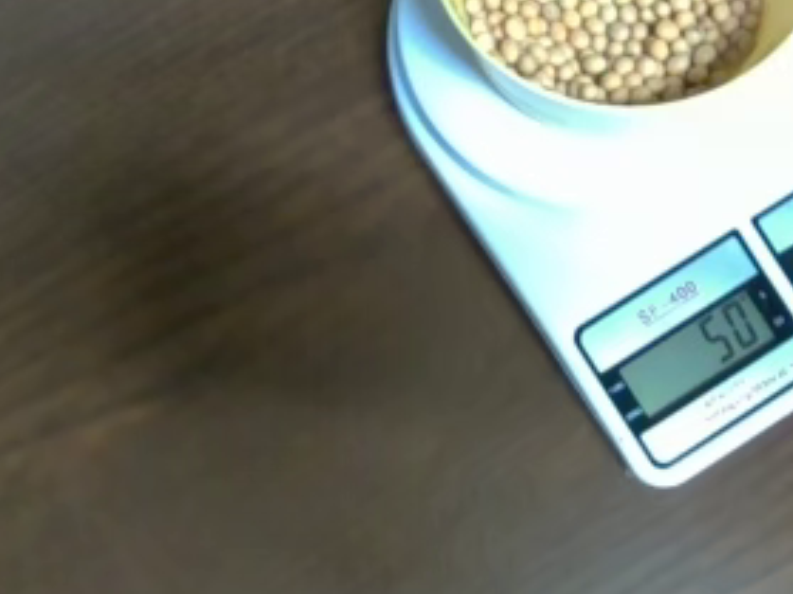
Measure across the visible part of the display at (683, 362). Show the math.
Actual span ~ 5.1 cm
Opposite edges: (635, 394), (759, 314)
Span in the image = sqrt((759 - 635)**2 + (394 - 314)**2) = 148 px
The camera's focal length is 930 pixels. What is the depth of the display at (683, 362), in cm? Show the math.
Distance from the camera = focal length * actual span / span in the image = 930 * 5.1 / 148 = 32.0 cm
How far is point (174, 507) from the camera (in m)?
0.327
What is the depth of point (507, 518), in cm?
32.1
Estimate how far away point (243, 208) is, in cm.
34.6
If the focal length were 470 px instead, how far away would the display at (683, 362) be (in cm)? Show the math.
Distance from the camera = focal length * actual span / span in the image = 470 * 5.1 / 148 = 16.2 cm
